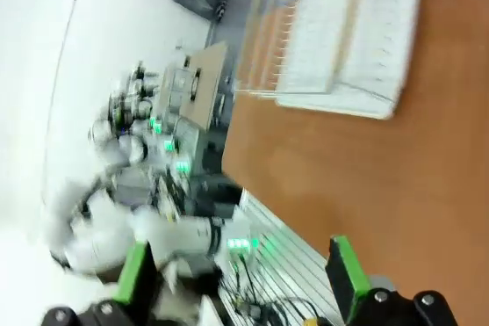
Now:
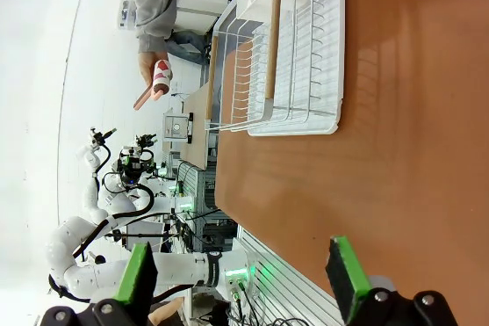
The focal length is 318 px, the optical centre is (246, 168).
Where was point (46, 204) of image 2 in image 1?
[34, 145]
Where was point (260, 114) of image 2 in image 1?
[296, 84]
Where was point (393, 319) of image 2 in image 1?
on the gripper
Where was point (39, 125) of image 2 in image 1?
[37, 63]
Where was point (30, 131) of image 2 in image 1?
[27, 69]
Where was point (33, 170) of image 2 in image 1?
[26, 109]
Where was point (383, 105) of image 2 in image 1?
[449, 105]
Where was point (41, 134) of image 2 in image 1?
[39, 72]
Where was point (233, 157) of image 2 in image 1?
[251, 123]
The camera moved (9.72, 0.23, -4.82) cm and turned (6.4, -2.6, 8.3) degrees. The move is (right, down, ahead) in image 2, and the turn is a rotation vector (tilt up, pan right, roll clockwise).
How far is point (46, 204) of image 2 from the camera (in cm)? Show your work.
Same point in image 1: (34, 145)
Lens distortion: too large to triangulate
Depth by eye ≈ 350.8 cm
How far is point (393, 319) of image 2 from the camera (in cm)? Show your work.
Same point in image 1: it moves with the camera, so can't triangulate
Depth by eye ≈ 9.3 cm
